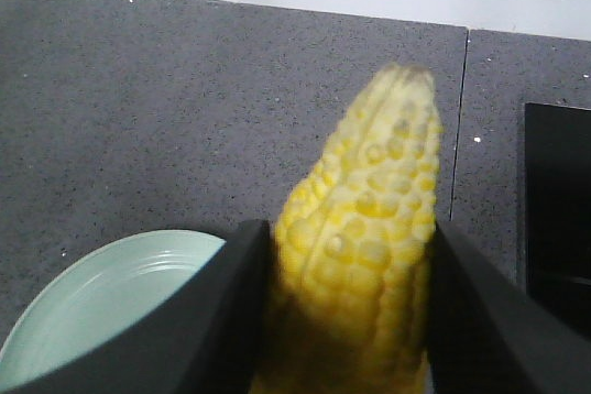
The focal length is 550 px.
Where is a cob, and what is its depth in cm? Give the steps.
Position in the image: (353, 229)
Opposite edges: (274, 232), (429, 241)
Span in the image = √((429 − 274)² + (241 − 232)²) = 155 px
Physical span ≈ 3.2 cm
Distance from the camera = focal length × physical span ÷ span in the image = 550 × 3.2 ÷ 155 = 11.4 cm
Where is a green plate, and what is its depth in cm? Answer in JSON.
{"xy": [113, 285], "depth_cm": 42.2}
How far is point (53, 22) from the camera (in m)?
0.644
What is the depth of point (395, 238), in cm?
10.4
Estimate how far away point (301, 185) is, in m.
0.119
